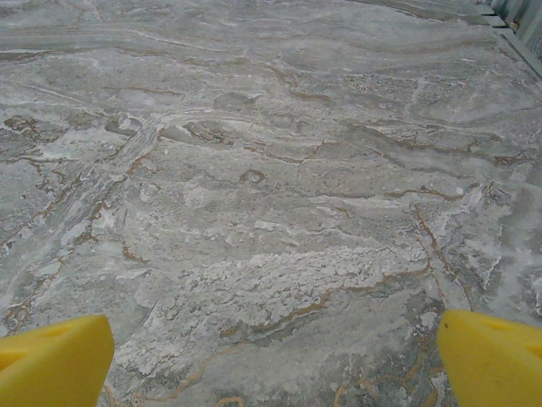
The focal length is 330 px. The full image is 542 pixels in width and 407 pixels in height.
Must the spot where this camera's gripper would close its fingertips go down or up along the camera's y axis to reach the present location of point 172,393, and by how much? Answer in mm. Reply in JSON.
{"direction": "down", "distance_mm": 41}

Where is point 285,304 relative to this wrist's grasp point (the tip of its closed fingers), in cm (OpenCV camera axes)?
(0.5, 1.1, 6.0)

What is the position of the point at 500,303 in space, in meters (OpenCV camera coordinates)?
(0.107, 0.047, 0.153)

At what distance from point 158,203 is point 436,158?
0.569 ft

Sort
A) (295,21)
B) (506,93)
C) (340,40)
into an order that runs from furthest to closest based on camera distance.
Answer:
(295,21)
(340,40)
(506,93)

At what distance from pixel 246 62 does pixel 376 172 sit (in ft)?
0.50

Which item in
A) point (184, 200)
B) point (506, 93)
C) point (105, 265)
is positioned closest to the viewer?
point (105, 265)

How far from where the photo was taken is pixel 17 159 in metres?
0.21

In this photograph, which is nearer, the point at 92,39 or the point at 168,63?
the point at 168,63

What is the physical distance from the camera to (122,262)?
0.548ft

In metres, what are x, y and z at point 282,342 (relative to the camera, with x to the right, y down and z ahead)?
(0.004, 0.061, 0.143)

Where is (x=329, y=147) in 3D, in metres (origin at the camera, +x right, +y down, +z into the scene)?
(0.037, -0.036, 0.216)

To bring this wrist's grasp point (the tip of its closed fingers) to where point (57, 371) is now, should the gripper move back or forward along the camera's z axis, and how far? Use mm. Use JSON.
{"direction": "back", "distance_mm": 22}

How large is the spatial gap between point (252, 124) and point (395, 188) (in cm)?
10.4

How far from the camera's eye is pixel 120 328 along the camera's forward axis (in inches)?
5.79

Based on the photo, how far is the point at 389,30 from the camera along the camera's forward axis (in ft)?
1.02

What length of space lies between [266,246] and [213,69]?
0.569ft

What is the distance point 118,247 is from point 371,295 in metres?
0.13

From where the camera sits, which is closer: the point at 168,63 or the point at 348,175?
the point at 348,175

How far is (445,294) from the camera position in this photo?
0.510 ft

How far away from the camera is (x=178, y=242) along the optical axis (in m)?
0.17

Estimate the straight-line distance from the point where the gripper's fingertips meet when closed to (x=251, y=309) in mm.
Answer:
61

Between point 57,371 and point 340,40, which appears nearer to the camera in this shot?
point 57,371

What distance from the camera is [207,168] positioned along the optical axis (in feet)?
0.68

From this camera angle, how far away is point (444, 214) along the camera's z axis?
0.602ft

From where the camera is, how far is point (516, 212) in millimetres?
184

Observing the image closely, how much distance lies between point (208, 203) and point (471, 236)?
144 millimetres
